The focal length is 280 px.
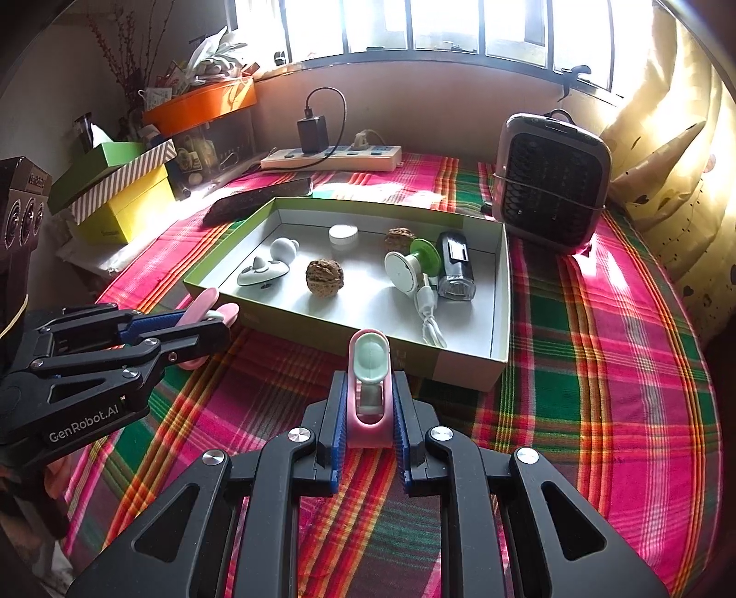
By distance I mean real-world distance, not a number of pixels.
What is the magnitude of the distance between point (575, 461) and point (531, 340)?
0.094m

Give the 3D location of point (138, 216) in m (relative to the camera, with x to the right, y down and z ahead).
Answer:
(-0.414, -0.166, 0.370)

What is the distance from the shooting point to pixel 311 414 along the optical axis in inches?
3.62

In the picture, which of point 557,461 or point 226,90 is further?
point 226,90

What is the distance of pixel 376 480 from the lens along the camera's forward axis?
0.424 feet

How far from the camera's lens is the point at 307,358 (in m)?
0.186

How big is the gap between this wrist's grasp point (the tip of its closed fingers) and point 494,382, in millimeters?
75

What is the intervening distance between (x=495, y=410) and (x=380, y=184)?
327mm

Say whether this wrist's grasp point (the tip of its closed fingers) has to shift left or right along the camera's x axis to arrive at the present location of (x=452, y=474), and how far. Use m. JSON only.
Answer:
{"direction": "right", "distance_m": 0.021}

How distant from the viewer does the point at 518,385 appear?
158 millimetres

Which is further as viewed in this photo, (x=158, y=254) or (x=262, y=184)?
(x=262, y=184)

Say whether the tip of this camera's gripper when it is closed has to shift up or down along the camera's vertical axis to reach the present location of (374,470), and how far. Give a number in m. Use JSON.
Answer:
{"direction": "down", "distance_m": 0.050}

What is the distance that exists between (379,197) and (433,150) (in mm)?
273

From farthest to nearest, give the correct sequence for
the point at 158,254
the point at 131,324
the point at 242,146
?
the point at 242,146
the point at 158,254
the point at 131,324

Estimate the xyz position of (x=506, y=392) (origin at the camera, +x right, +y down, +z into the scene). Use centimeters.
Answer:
(8.8, 5.3, 15.6)

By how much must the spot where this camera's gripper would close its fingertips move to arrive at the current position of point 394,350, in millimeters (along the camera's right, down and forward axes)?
(15, -13, 26)

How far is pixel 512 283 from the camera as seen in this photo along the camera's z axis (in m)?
0.222

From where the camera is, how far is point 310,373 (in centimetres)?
17.8

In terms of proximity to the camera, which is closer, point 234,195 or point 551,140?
point 551,140

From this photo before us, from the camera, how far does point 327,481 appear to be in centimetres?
6.5

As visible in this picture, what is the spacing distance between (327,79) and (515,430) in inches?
26.36

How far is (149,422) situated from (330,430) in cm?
17.2

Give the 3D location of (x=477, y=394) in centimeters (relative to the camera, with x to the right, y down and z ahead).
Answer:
(6.8, 5.3, 15.8)

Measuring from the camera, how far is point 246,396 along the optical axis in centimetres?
16.8

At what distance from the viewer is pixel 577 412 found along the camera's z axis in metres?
0.137

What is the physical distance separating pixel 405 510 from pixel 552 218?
269 mm

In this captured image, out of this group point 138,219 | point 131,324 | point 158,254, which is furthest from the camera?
point 138,219
